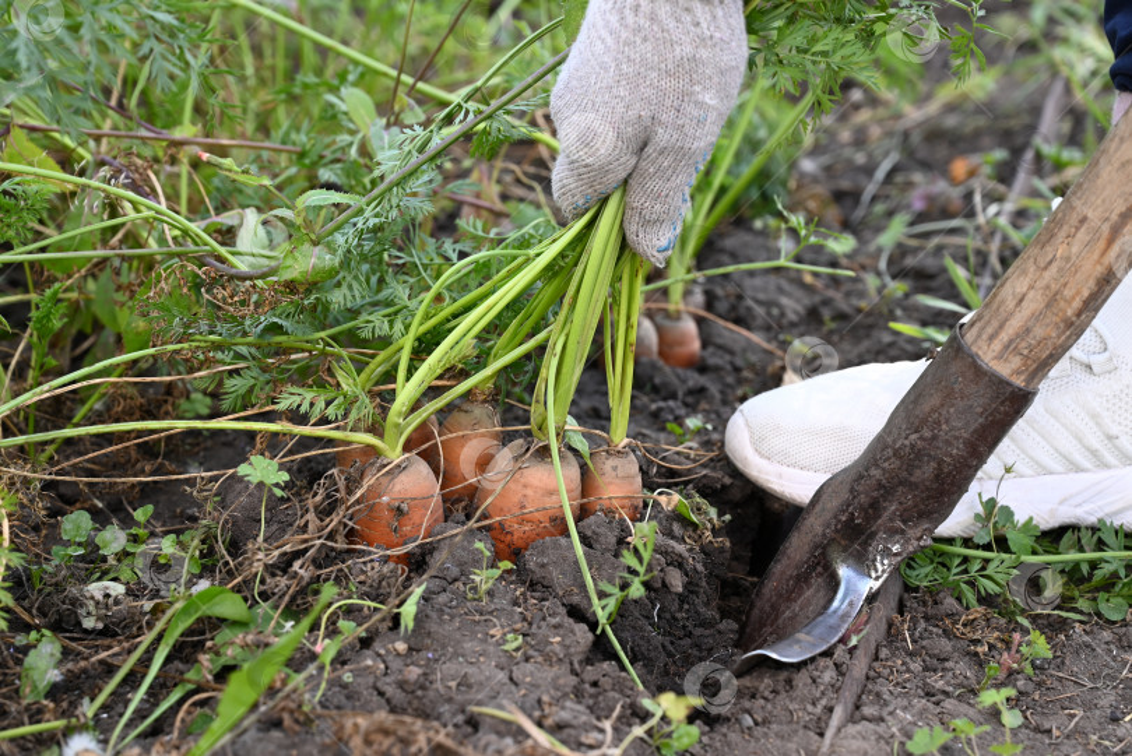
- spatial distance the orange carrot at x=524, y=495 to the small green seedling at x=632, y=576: 9.0 cm
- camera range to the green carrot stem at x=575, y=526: 66.2 cm
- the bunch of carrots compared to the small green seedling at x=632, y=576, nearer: the small green seedling
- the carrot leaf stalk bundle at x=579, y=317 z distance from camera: 65.6 cm
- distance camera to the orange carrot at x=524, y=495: 67.5 cm
